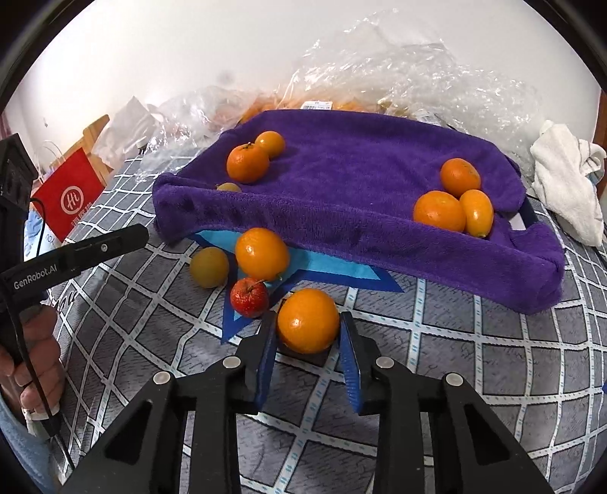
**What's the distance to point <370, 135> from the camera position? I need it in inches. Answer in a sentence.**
Measured from the camera, point <370, 135> is 10.1 in away.

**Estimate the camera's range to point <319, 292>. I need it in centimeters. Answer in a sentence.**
Point <319, 292> is at a depth of 11.4 cm.

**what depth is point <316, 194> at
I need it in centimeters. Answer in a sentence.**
The range from the camera to point <316, 194> is 19.5 cm.

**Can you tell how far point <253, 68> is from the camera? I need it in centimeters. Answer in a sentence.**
The distance between the lens and point <253, 68> is 36.1 cm.

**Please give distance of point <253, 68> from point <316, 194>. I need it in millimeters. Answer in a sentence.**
Between point <253, 68> and point <316, 194>, the distance is 399 mm.

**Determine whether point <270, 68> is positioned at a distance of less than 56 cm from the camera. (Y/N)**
Y.

